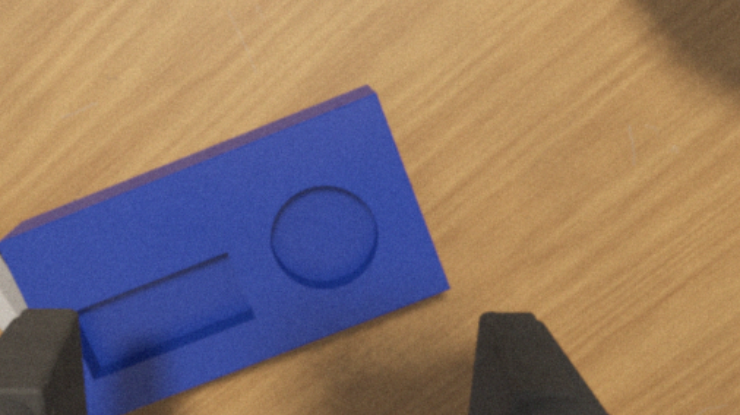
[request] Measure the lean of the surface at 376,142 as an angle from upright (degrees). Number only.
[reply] 90
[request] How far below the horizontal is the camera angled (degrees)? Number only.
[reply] 74
